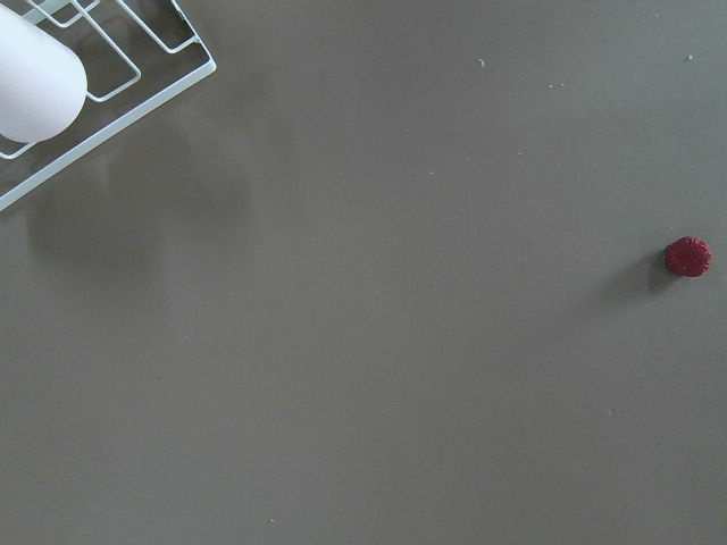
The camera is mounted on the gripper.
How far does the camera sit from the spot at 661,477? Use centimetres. Its depth is about 40.4 centimetres.
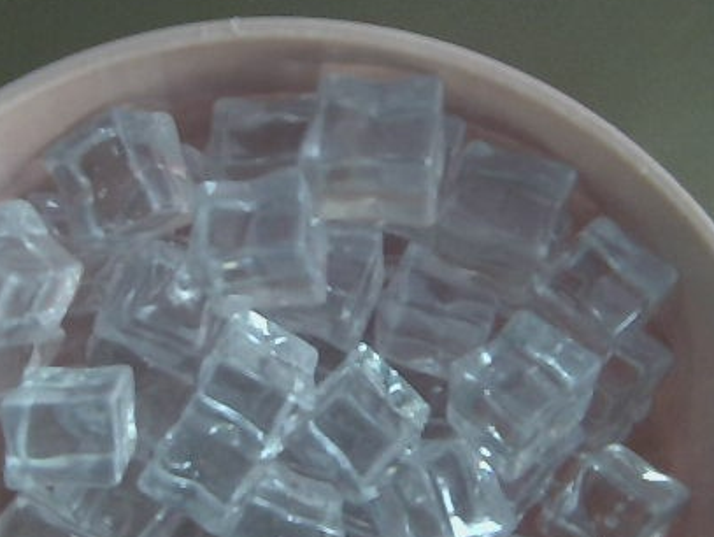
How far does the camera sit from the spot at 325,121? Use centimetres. Its depth is about 15.4 centimetres.
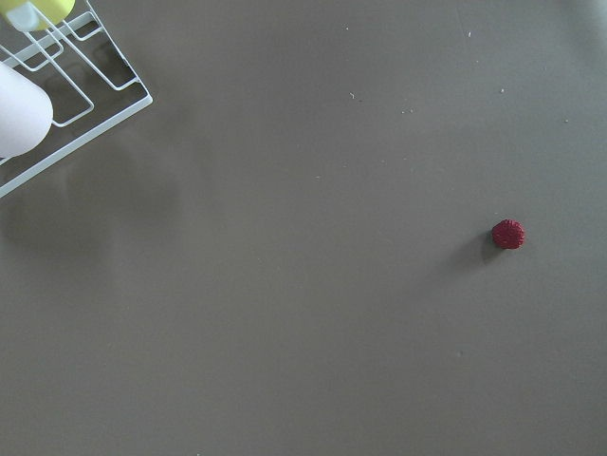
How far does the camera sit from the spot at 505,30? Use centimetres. Its depth is about 52.9 centimetres.
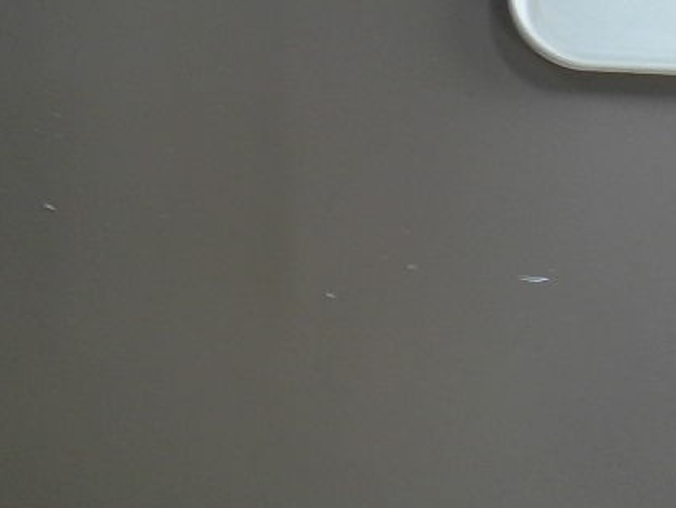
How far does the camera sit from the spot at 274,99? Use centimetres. Its depth is about 34.3 centimetres.
